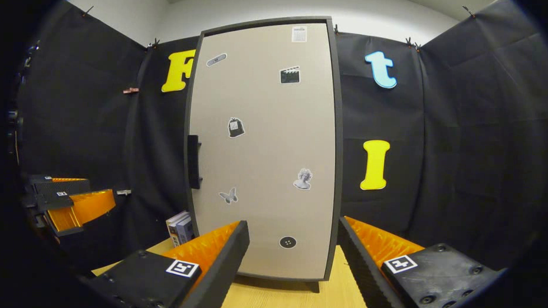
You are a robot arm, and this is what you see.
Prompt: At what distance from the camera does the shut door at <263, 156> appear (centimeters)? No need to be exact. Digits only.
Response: 40

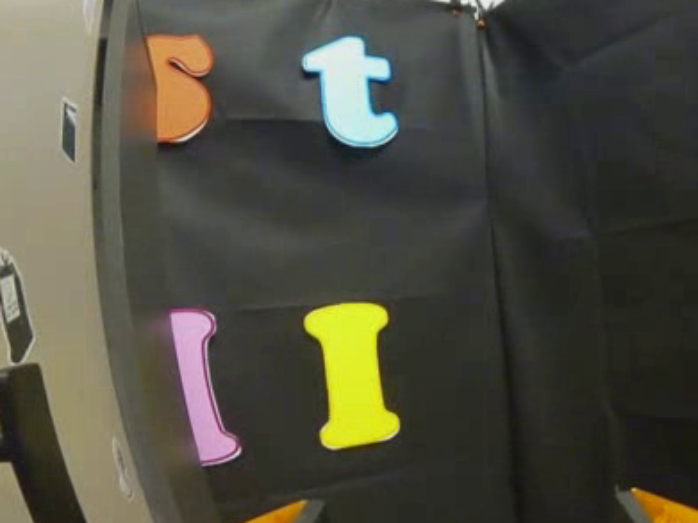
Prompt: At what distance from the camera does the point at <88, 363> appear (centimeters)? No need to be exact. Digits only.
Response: 34

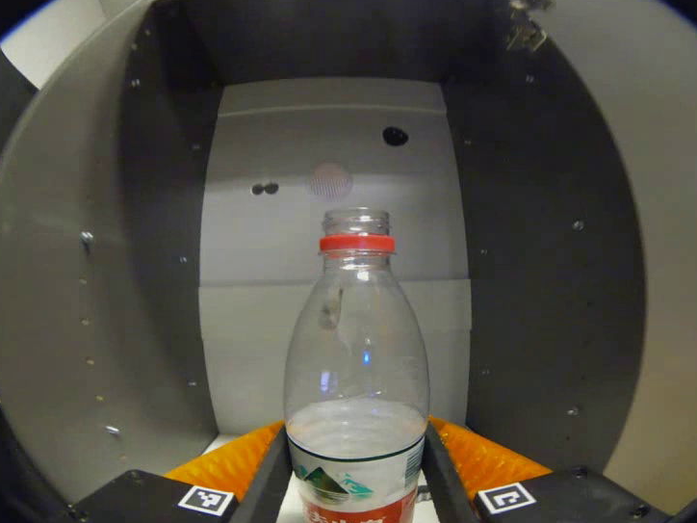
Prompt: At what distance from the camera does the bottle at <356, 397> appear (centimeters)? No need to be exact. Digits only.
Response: 9

